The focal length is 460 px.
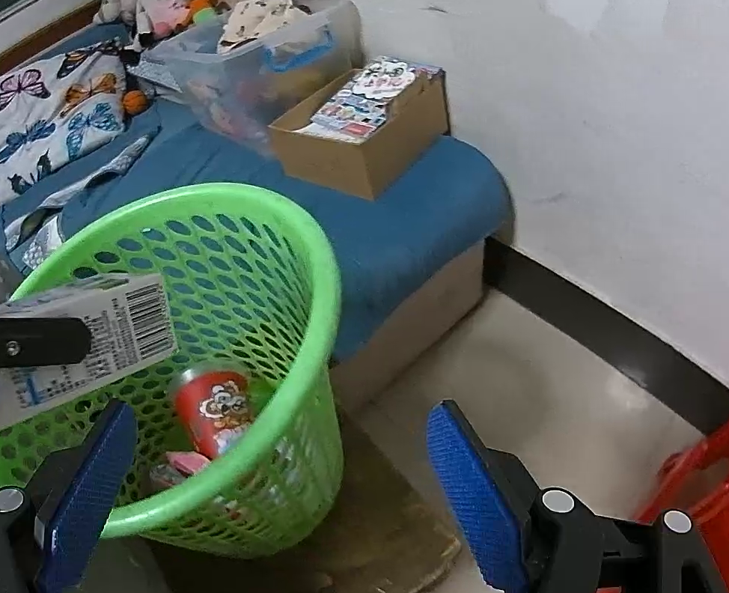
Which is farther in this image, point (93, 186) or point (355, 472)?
point (93, 186)

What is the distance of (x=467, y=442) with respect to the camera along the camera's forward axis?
99 mm

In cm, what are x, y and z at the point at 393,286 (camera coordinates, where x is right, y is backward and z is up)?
(4.3, -67.9, 1.5)

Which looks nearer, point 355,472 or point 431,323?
point 355,472

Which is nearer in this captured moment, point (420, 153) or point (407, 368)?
point (420, 153)

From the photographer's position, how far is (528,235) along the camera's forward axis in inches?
33.74

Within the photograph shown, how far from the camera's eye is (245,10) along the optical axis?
79.6 centimetres

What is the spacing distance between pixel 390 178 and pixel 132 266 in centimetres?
49.0

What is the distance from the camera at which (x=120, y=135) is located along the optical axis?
1.238 meters

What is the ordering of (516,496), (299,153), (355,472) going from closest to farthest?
(516,496)
(355,472)
(299,153)

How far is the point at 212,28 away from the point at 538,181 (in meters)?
0.828

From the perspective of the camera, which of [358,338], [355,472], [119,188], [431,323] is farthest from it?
[119,188]

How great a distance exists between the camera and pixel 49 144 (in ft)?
3.877

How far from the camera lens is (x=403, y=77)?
776mm

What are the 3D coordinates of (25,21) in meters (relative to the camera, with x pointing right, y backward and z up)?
(-1.594, -1.503, 1.379)

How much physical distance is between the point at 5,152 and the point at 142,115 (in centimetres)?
51.5

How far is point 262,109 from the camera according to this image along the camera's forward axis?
32.34 inches

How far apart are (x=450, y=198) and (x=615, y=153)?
0.284 meters

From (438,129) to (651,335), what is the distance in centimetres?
54.3

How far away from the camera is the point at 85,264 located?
330 millimetres

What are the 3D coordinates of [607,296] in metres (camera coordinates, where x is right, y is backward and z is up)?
(0.453, -0.770, -0.003)

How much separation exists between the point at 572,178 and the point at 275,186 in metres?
0.523

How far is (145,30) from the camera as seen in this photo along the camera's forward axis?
1.203m
